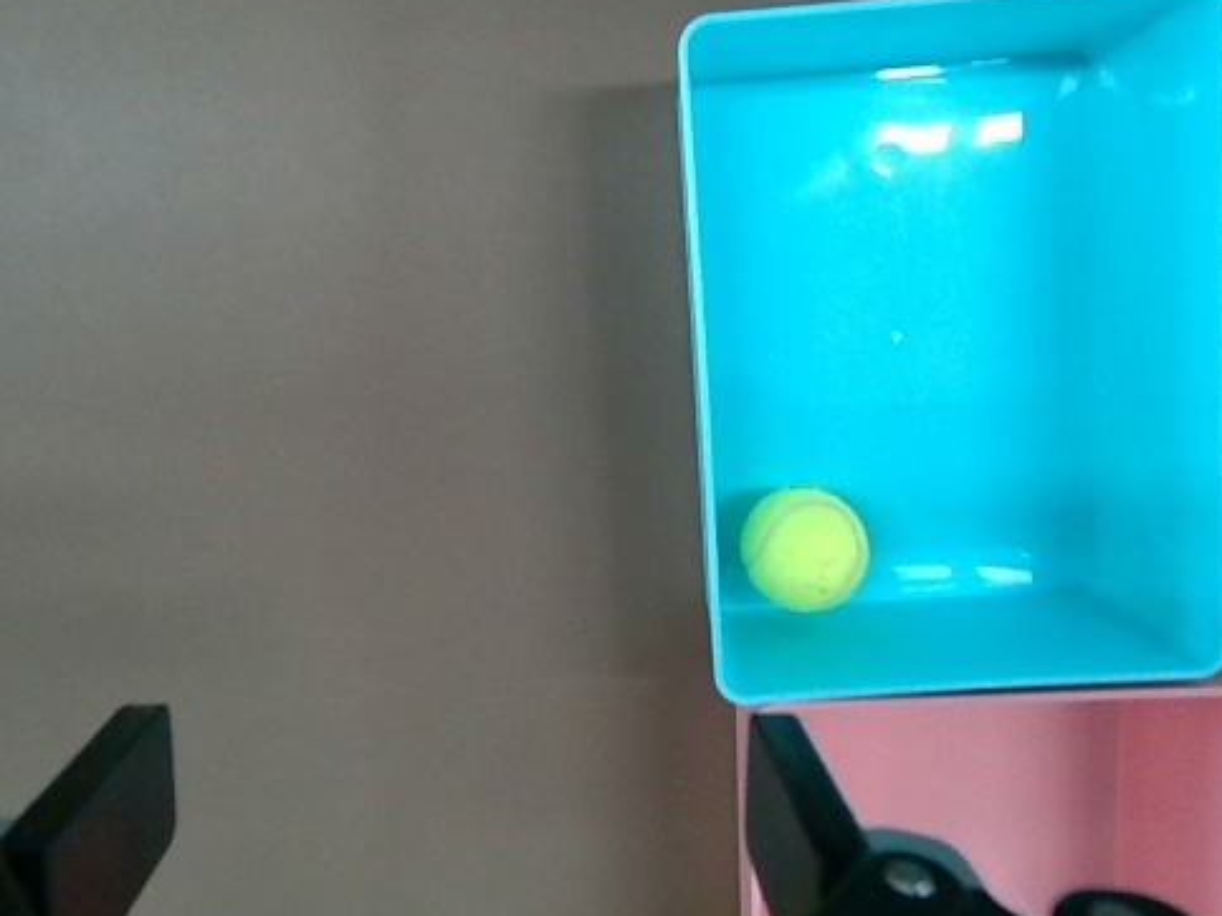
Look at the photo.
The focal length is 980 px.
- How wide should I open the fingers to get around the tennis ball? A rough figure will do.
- My estimate is 62mm.
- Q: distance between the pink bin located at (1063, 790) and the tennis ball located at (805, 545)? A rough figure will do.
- About 239mm.
